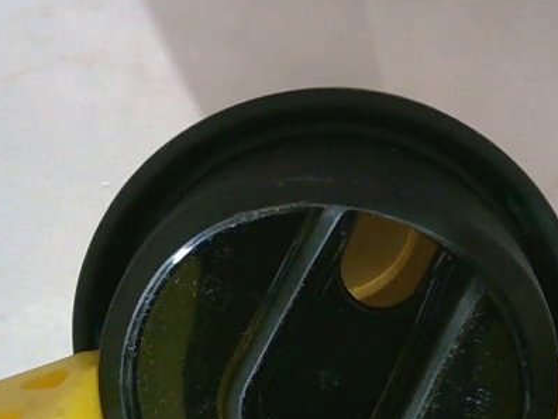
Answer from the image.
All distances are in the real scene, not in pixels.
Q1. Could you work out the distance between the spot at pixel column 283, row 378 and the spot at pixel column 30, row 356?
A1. 16.9 centimeters

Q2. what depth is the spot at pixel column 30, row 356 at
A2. 22.9 centimeters

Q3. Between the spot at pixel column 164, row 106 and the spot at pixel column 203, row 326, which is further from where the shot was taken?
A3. the spot at pixel column 164, row 106

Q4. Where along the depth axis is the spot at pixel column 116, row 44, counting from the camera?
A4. 19.9 centimeters

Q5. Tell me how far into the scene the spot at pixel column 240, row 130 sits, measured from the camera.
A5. 9.4 centimeters

